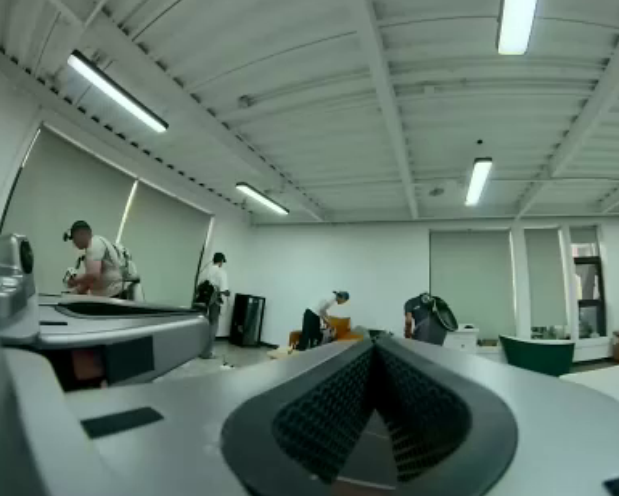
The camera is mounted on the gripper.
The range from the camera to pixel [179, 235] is 4.63 m.
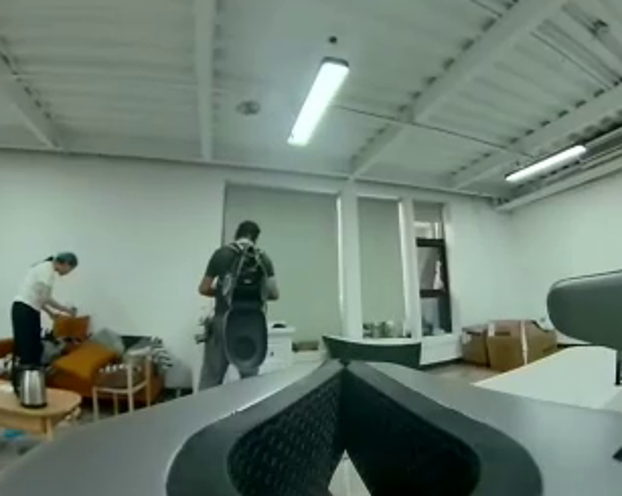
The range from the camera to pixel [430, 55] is 1.97 m.
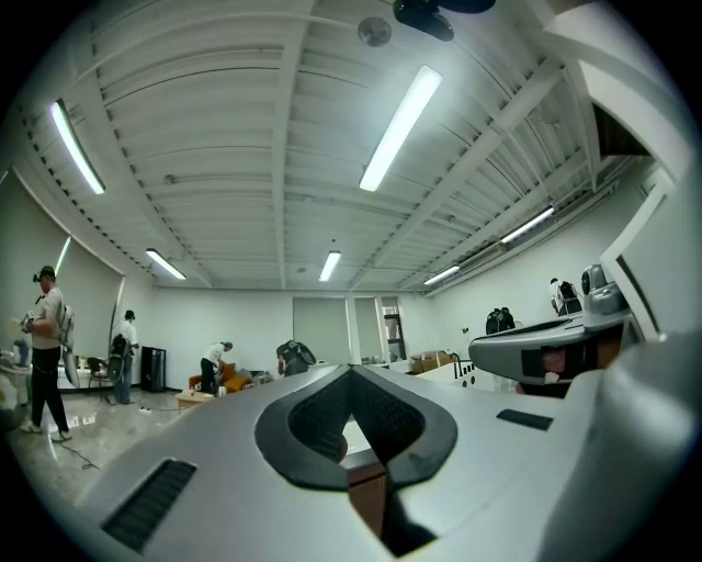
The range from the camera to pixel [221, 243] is 2.41 m.
